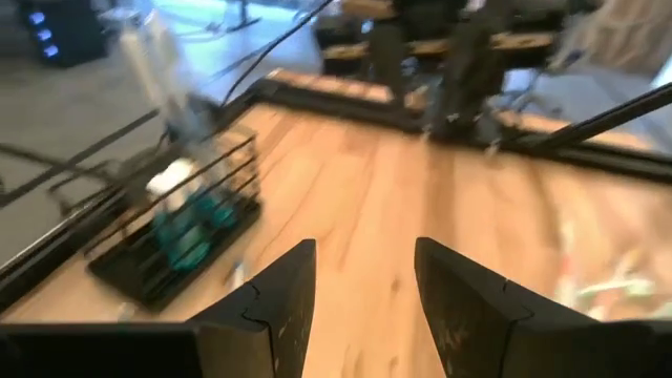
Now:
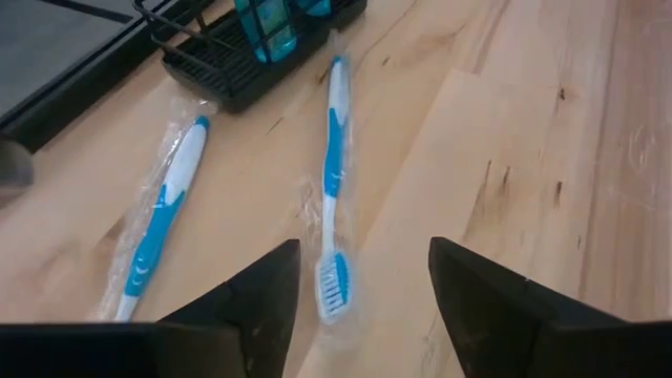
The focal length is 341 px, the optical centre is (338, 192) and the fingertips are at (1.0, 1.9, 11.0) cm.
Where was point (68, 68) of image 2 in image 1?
out of view
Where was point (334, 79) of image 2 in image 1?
[237, 277]
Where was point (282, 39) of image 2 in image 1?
[197, 250]
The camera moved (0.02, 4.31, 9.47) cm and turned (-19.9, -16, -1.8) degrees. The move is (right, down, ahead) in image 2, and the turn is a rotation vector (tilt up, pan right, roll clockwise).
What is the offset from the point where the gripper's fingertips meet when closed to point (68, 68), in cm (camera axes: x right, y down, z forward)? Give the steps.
Same point in image 1: out of view, so can't triangulate
Depth by eye ≈ 24.3 cm
Right of the camera ≈ -19.5 cm
Down from the camera ≈ -8.9 cm
From the fingertips = (right, down, depth) - fingertips = (-19.5, -8.9, 24.3) - (1.0, 1.9, 11.0) = (-20.5, -10.8, 13.3) cm
Is that point where the fingertips would close? no
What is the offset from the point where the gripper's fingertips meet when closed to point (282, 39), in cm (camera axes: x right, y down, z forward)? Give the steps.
Same point in image 1: (197, 250)
Lens distortion: small
Without the rotation = (197, 250) rotated by (19.9, 16, 1.8) degrees = (300, 127)
Shift in y = 127 - 39 = 88 px
Pixels from centre = 127 - 192 = -65 px
Depth = (focal length × move down - pixels from centre × move ahead) / shift = (341 × 4.31 - (-65) × 9.47) / 88 = (1469.71 - (-615.55)) / 88 = 2085.26 / 88 = 23.7 cm
Right of the camera = (x - centre x) × depth / focal length = (282 - 338) × 23.7 / 341 = -3.9 cm
Down from the camera = (y - centre y) × depth / focal length = (39 - 192) × 23.7 / 341 = -10.6 cm
From the fingertips = (right, down, depth) - fingertips = (-3.9, -10.6, 23.7) - (1.0, 1.9, 11.0) = (-4.9, -12.5, 12.7) cm
Is that point where the fingertips would close? no
